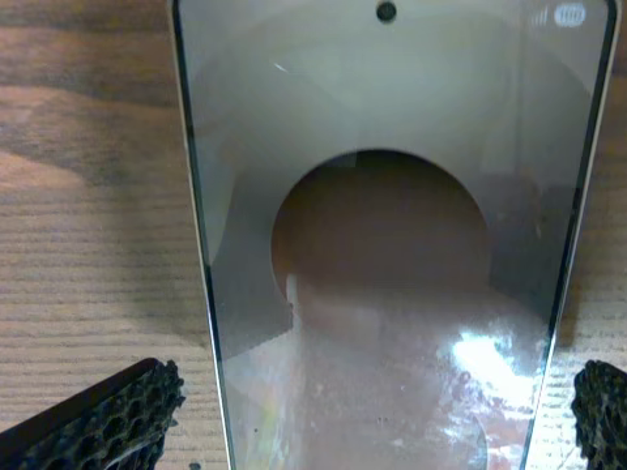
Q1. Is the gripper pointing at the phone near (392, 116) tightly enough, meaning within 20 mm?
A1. No.

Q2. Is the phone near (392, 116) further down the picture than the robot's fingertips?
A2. No.

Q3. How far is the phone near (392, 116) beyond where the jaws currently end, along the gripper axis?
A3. 1.6 cm.

